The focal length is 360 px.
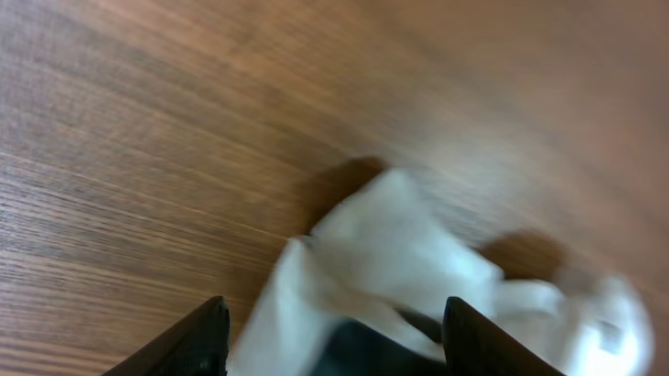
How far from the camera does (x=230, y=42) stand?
0.418 feet

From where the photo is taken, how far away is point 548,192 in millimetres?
207

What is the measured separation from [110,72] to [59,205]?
0.166 ft

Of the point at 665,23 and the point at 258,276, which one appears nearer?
the point at 258,276

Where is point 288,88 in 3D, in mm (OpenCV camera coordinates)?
(-18, -39, 139)

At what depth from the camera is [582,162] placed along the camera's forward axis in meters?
0.208

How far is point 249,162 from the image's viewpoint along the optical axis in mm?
143

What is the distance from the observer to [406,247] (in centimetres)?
16.3

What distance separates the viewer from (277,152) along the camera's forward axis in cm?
14.6

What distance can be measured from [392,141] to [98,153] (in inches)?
4.53

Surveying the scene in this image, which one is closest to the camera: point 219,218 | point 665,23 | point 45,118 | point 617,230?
point 45,118

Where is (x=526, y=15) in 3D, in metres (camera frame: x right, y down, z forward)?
(0.090, -0.080, 0.164)

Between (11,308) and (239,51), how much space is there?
4.97 inches

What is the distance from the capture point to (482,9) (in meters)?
0.156

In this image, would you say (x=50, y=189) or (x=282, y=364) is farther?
(x=282, y=364)

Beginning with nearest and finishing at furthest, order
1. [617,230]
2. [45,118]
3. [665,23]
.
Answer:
[45,118] < [665,23] < [617,230]

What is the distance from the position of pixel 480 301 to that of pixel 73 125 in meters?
0.194

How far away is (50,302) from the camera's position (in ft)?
0.445

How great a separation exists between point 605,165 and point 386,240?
15.9cm

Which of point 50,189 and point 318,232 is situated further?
point 318,232

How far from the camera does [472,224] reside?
0.638 ft

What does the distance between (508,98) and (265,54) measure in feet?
0.395

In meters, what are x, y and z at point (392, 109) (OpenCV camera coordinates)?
(0.025, -0.035, 0.157)
